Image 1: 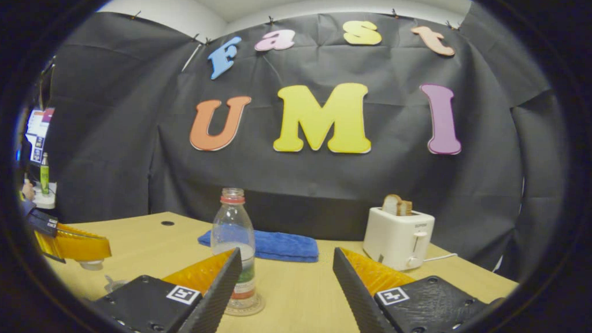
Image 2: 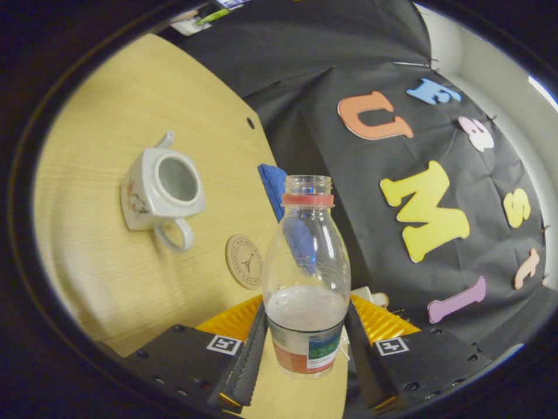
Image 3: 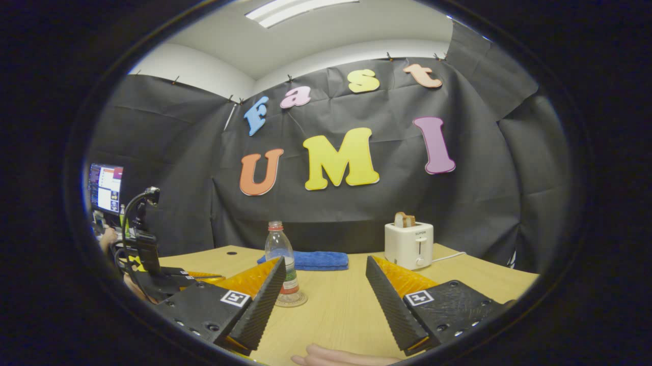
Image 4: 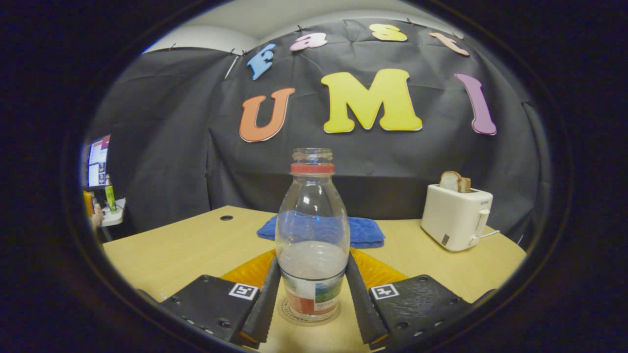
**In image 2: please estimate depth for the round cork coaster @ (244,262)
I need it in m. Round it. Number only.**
0.28

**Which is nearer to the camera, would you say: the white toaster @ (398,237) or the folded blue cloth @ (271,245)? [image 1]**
white toaster

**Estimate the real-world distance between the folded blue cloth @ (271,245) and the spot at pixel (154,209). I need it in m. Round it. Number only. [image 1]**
0.89

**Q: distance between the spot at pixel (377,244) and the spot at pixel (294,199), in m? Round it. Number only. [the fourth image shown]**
0.34

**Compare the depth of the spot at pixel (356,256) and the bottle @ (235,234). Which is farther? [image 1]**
bottle @ (235,234)

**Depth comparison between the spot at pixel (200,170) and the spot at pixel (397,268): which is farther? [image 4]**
spot at pixel (200,170)

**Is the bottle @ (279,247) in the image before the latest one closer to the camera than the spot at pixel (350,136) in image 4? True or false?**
True

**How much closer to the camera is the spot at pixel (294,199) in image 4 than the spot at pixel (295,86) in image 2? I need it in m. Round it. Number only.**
0.73

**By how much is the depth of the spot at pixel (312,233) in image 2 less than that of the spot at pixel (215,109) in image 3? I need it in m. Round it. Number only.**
1.11

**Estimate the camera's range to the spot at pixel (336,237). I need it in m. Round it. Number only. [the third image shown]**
0.73

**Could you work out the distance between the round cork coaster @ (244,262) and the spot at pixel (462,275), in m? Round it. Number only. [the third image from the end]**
0.81

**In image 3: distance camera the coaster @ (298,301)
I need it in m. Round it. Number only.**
0.29

